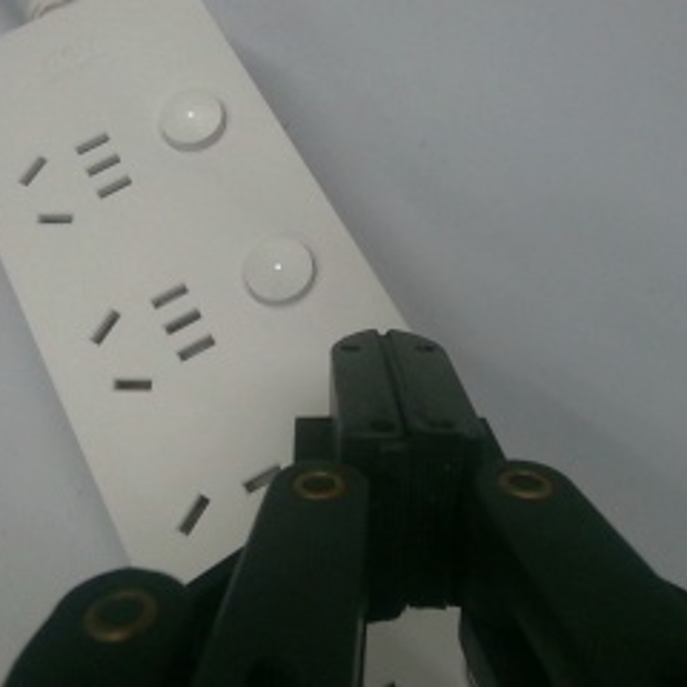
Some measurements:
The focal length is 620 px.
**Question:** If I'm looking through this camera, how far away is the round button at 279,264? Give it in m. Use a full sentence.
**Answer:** The round button at 279,264 lies at roughly 0.13m from the camera.

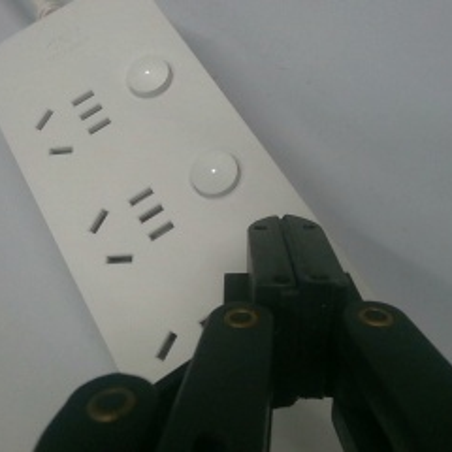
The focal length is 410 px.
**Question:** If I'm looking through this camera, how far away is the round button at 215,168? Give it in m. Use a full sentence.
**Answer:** The round button at 215,168 lies at roughly 0.12m from the camera.

